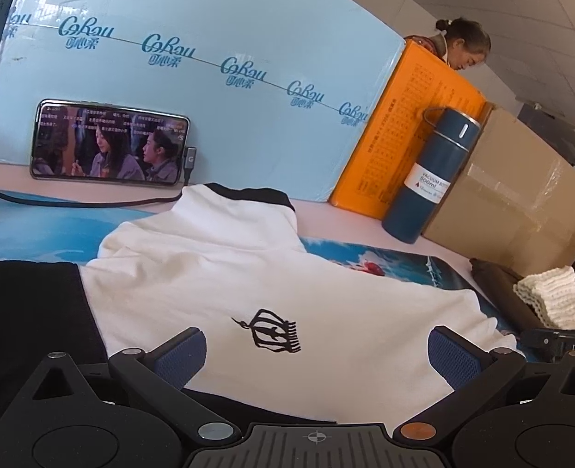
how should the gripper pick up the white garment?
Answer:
pinch a loose fold and lift gently
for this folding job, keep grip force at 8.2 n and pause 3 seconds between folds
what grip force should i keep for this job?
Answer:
8.2 n
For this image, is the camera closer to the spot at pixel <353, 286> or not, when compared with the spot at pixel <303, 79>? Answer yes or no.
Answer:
yes
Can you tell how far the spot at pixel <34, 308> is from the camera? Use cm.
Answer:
13.7 cm
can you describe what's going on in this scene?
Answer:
a white piece of clothing with black trim and a small black drawing on it is spread out in front of the gripper. behind it there's a phone playing a video, plugged into a cable, along with a dark blue bottle, an orange box or panel and a brown cardboard box. a big light blue panel with repeated lettering fills the back, and part of a person's head shows at the top right.
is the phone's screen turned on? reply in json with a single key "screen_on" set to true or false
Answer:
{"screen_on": true}
